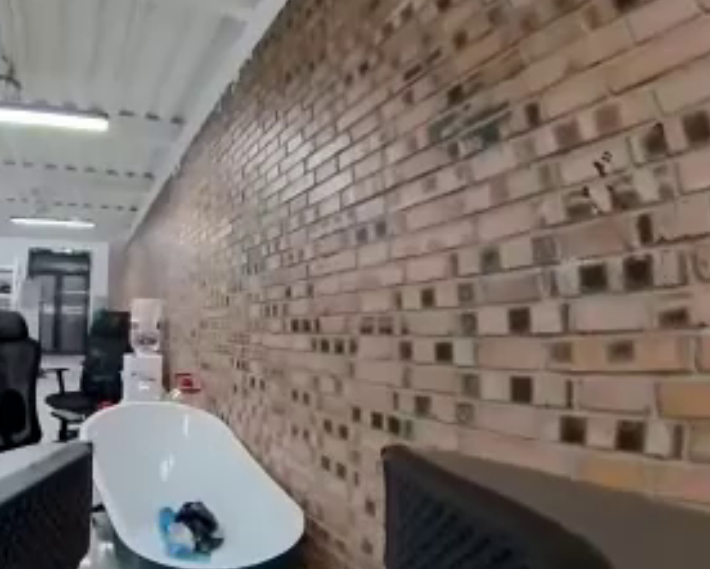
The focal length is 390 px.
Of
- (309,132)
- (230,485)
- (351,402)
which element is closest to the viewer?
(351,402)

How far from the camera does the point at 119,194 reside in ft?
15.162

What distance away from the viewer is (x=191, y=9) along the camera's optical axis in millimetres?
1882

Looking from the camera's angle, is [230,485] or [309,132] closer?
[309,132]

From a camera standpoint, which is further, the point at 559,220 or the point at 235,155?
the point at 235,155

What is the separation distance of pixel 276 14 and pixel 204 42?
994mm

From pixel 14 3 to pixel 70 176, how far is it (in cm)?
298.2

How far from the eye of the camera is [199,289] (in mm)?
2337

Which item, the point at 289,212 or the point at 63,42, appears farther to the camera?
the point at 63,42

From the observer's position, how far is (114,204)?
16.385 feet

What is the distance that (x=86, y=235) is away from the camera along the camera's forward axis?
16.796 ft

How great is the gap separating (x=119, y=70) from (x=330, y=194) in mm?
2326

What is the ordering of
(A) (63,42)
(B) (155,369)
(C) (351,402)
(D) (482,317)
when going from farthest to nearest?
(B) (155,369) > (A) (63,42) > (C) (351,402) > (D) (482,317)

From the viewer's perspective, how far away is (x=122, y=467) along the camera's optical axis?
1.550 metres

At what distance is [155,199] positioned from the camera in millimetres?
3847

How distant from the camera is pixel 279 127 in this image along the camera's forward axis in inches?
60.11

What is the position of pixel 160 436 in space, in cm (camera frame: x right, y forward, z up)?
(-96.9, 179.8, -82.1)

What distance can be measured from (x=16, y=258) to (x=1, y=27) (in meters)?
4.388

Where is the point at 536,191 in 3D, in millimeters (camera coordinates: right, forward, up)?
(339, 720, 164)

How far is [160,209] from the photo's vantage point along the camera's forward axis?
11.762 feet

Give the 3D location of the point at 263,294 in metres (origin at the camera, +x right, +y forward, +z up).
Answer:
(-0.375, 1.598, -0.046)

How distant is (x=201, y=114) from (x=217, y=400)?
1.945 metres

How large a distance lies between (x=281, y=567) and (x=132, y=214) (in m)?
5.839
